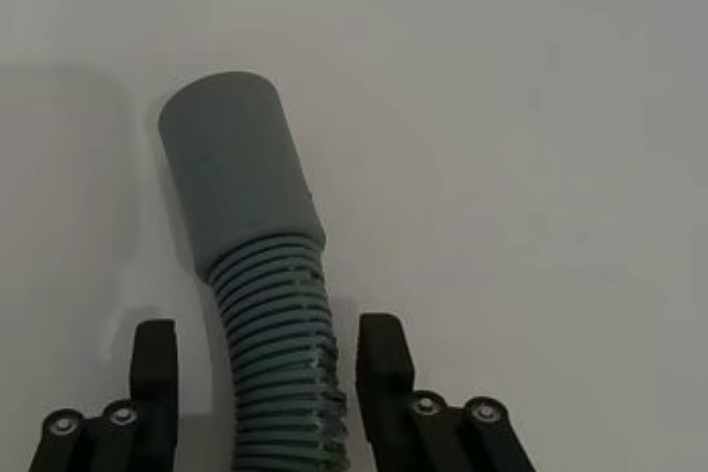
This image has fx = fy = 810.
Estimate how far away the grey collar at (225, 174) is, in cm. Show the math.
True size: about 2.7 cm
Endpoints: (173, 189), (297, 155)
Size in the image = sqrt((297 - 173)^2 + (189 - 155)^2) = 129 px
Distance = focal length * true size / size in the image = 810 * 2.7 / 129 = 17.0 cm
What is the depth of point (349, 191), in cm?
17.2
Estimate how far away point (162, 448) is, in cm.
14.4
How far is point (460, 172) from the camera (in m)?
0.177
